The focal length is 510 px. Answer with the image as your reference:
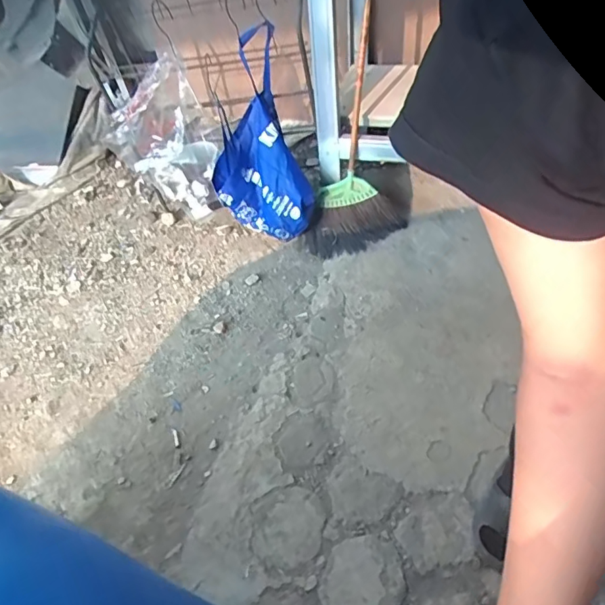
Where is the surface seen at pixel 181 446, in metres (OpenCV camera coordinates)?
(-0.338, 0.405, 1.436)

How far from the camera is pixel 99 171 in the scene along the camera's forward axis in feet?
7.18

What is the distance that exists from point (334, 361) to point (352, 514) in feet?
1.43

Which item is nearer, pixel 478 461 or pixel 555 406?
pixel 555 406

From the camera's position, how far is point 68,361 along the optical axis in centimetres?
168.9

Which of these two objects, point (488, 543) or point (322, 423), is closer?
point (488, 543)

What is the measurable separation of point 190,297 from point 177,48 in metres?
0.78

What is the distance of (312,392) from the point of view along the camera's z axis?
1.43 metres

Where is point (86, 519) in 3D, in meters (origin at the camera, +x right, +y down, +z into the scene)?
(-0.561, 0.564, 1.334)

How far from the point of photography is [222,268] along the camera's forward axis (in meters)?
1.86

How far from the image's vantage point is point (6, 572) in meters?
0.76

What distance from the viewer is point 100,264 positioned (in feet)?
6.38

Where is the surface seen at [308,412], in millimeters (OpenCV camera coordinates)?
(16, 300, 1397)

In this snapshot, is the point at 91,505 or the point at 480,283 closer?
the point at 91,505

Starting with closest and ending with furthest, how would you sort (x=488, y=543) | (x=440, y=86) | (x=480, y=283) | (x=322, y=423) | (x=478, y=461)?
(x=440, y=86), (x=488, y=543), (x=478, y=461), (x=322, y=423), (x=480, y=283)

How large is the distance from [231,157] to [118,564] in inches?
45.30

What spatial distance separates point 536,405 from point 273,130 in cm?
130.0

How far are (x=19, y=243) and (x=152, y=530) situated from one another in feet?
4.25

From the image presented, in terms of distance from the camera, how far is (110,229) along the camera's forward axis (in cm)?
203.9

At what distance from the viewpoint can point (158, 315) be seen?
1762mm

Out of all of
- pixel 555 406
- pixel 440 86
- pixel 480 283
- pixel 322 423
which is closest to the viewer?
pixel 440 86

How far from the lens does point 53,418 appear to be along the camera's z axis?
1547 millimetres

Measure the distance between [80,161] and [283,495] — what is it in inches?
65.13
